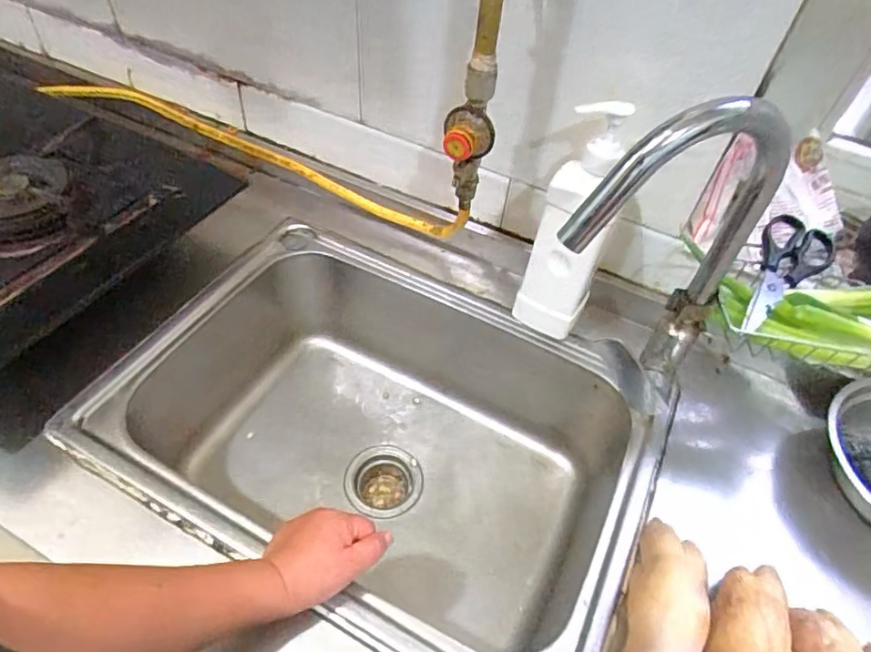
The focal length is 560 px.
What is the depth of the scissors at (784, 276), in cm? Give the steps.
Edges: (738, 329), (834, 246)
Actual size parallel to the image plane: about 13.2 cm
Apparent size = sqrt((834 - 738)^2 + (329 - 246)^2) = 127 px
Depth = focal length * actual size / apparent size = 560 * 13.2 / 127 = 58.2 cm
